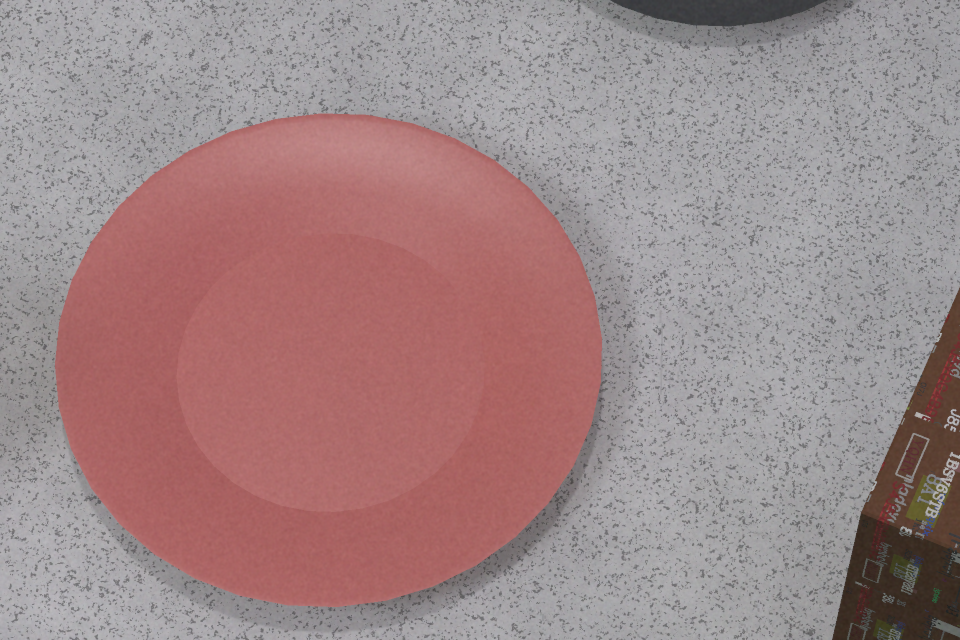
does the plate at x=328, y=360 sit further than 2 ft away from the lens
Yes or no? yes
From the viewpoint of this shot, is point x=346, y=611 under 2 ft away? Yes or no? no
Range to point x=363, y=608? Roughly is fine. 4 ft or so.
